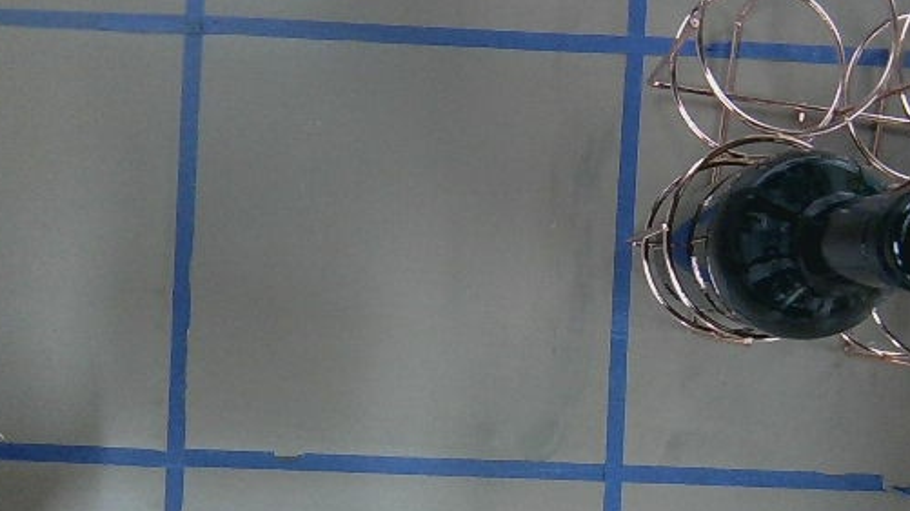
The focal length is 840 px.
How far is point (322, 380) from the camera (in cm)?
46.5
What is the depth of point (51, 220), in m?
0.457
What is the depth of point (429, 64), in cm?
46.0
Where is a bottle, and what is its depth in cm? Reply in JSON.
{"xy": [805, 239], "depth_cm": 28.0}
